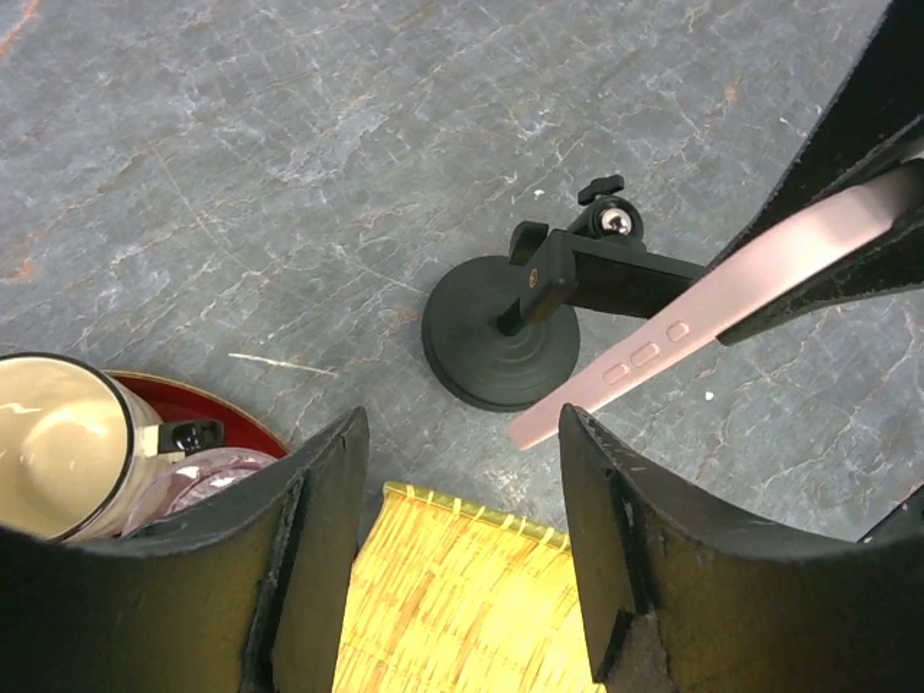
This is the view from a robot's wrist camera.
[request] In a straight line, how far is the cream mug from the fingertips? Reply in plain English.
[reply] My estimate: 278 mm.
